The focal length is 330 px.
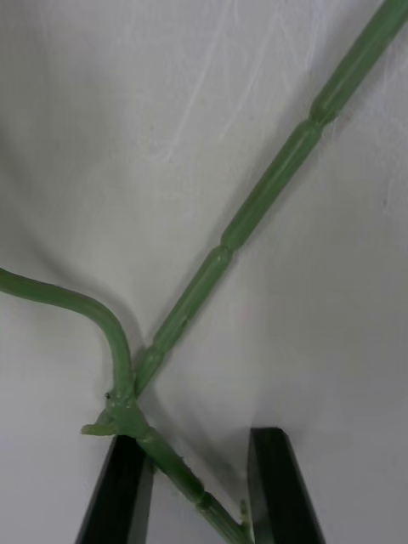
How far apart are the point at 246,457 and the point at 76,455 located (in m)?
0.049

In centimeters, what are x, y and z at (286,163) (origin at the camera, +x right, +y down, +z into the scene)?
(1.8, -2.3, 7.0)

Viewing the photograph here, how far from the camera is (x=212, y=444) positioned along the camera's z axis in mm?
94

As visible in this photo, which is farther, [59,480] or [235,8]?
[59,480]

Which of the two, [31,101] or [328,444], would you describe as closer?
[31,101]

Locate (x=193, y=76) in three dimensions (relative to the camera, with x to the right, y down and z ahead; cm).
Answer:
(-0.2, -3.9, 6.6)

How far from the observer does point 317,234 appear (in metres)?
0.075

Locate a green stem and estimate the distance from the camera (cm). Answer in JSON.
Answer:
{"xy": [254, 204], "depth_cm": 7.3}

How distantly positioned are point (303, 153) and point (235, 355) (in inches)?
1.98

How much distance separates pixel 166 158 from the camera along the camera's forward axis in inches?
2.77

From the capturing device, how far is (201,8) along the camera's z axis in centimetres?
6.2

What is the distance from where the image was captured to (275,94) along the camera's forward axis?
6.6 cm

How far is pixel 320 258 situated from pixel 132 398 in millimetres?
59

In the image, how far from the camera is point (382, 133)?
0.068m

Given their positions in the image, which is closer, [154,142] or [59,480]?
[154,142]

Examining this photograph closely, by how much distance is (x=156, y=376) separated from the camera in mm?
88

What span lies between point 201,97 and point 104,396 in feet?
0.252

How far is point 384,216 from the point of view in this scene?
2.89 inches
